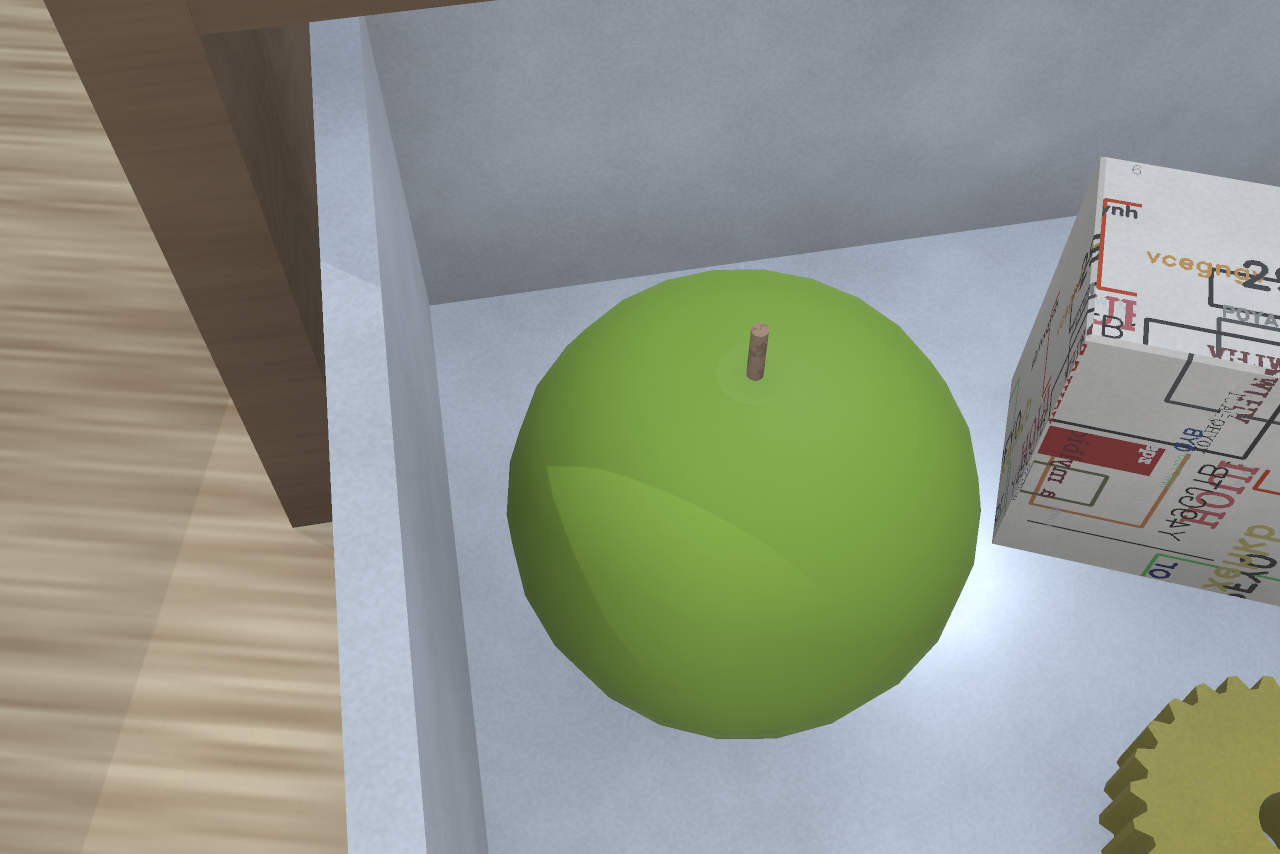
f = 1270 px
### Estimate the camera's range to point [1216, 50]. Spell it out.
twenty-six centimetres

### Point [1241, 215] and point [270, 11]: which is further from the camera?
point [1241, 215]

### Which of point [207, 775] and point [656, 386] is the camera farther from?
point [207, 775]

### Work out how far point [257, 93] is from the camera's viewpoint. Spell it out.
twenty-one centimetres

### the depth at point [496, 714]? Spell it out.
twenty-three centimetres

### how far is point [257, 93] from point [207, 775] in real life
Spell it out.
thirteen centimetres

